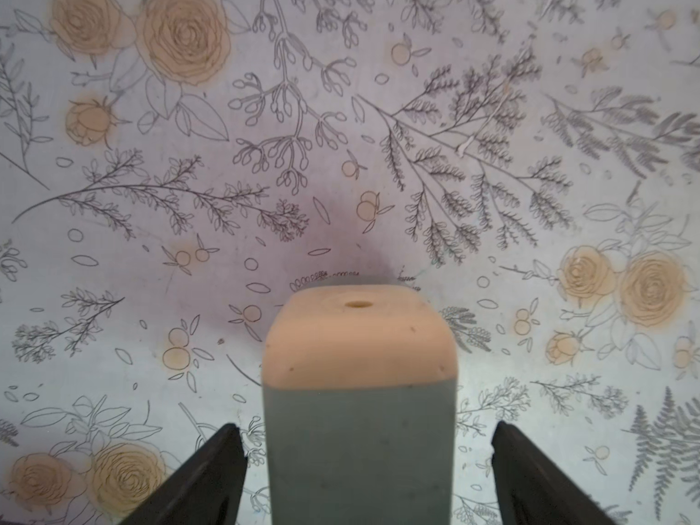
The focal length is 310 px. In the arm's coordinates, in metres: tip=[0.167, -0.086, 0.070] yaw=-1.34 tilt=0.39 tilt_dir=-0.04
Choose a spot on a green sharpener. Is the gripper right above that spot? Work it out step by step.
Green sharpener: at (358, 404)
Where the gripper would land: (372, 434)
Error right in the image ~ -0.005 m
Error up in the image ~ 0.019 m
Image right, in the arm's axes = (cos(yaw), sin(yaw)) = (cos(-1.34), sin(-1.34)) = (0.229, -0.973)
Image up, in the arm's axes = (-sin(yaw), cos(yaw)) = (0.973, 0.229)
Move = error right * image right + error up * image up = -0.005 * (0.229, -0.973) + 0.019 * (0.973, 0.229) = (0.017, 0.009) m
New position = tip + move = (0.167, -0.086) + (0.017, 0.009) = (0.184, -0.077) m
Distance to move = sqrt(0.017**2 + 0.009**2) = 0.019 m
Lined up (within 0.02 m)? 0.019 < 0.02, so yes
